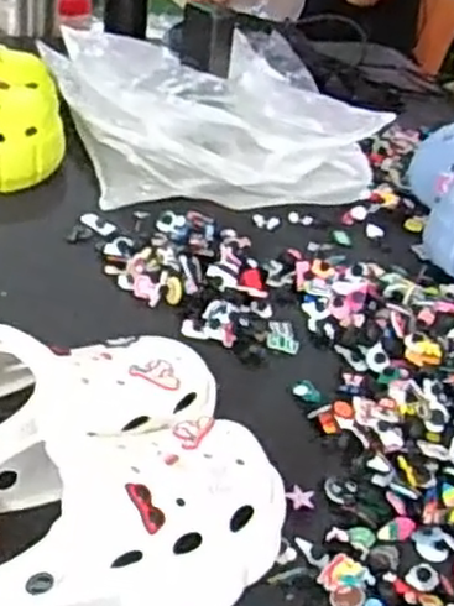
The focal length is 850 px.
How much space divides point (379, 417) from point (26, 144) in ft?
1.62

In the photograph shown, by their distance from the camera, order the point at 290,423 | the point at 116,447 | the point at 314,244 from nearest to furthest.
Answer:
the point at 116,447 → the point at 290,423 → the point at 314,244

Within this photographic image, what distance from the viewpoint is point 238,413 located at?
72.6 centimetres

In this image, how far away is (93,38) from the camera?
3.920 ft

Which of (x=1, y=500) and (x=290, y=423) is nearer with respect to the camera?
(x=1, y=500)

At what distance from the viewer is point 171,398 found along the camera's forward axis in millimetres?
603

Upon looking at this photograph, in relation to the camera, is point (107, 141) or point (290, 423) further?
point (107, 141)

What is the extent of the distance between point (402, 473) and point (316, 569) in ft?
0.41

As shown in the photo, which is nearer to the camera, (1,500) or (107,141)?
(1,500)

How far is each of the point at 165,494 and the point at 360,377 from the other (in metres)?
0.29

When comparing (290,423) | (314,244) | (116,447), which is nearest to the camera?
(116,447)

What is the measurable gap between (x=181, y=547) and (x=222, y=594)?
46 mm

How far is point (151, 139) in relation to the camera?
3.090ft

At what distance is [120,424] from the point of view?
1.926 feet

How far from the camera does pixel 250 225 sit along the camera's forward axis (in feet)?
3.23

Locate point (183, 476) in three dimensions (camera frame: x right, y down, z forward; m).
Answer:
(-0.027, 0.110, 0.531)

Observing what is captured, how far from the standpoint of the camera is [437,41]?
2128 millimetres

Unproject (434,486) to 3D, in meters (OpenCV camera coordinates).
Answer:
(0.164, 0.145, 0.654)

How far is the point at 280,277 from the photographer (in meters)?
0.88

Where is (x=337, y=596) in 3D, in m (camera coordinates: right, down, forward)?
(0.073, 0.195, 0.545)

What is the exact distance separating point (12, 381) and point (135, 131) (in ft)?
1.35

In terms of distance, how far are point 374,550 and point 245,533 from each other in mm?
115

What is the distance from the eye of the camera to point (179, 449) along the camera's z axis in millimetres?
548
